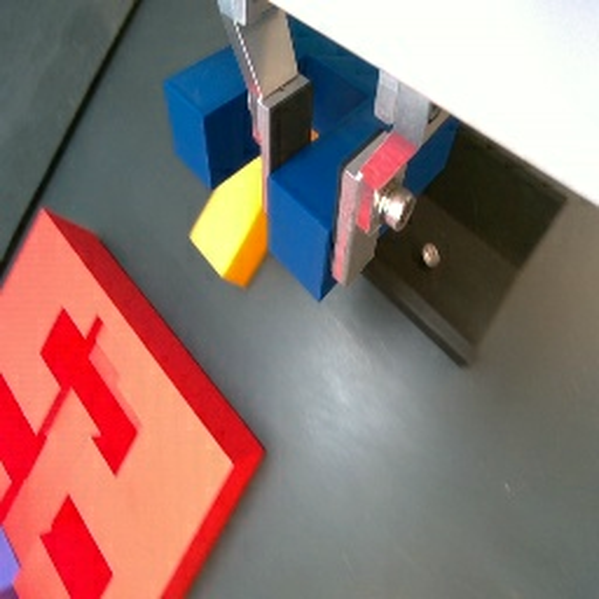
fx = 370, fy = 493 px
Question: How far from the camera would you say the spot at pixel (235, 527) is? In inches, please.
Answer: Estimated at 10.7 in.

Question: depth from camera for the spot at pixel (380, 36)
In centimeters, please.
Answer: The camera is 7.5 cm from the spot at pixel (380, 36).

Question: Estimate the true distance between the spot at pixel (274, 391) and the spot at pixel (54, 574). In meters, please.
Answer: Roughly 0.179 m in a straight line.

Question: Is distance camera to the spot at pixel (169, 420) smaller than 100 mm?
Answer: No

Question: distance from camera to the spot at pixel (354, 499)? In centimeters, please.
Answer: Its depth is about 24.7 cm.

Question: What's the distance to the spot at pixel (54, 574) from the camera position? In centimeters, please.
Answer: Estimated at 25.2 cm.

